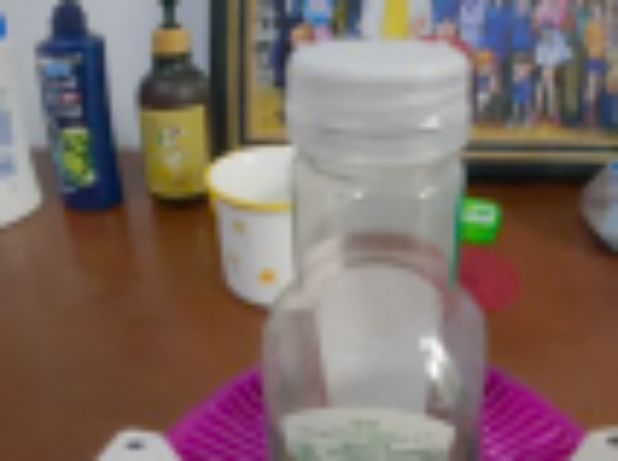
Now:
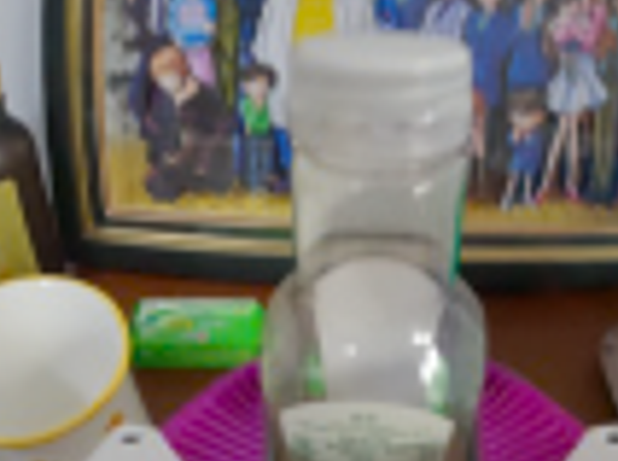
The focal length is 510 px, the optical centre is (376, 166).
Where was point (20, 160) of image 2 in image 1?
[202, 94]
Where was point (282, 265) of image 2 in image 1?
hidden
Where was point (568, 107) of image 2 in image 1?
[548, 63]
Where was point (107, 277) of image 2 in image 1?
hidden
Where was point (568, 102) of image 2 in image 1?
[548, 59]
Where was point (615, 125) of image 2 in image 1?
[578, 74]
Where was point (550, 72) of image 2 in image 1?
[536, 41]
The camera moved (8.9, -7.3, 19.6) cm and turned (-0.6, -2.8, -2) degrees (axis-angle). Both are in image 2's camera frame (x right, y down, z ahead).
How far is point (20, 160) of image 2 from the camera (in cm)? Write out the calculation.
Match in image 1: (202, 94)
Lens distortion: too large to triangulate
Estimated depth ≈ 25.9 cm
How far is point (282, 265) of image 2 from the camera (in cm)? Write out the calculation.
Match in image 1: hidden, so can't triangulate
Estimated depth ≈ 33.4 cm
